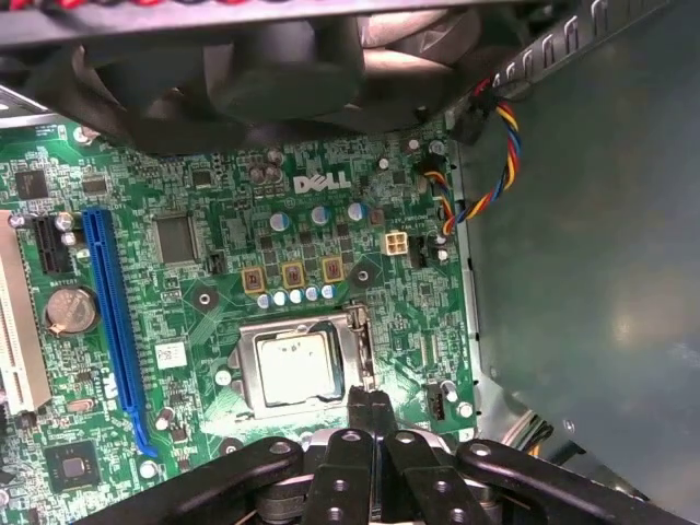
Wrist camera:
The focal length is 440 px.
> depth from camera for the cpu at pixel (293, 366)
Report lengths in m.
0.204m.
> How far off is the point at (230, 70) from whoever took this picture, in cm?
9.0cm, roughly.
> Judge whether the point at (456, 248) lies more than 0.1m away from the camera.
yes
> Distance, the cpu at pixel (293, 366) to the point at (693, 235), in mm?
About 159mm apart.
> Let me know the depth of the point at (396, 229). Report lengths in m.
Depth: 0.211m.
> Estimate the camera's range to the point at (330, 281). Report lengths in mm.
I'd estimate 206mm.
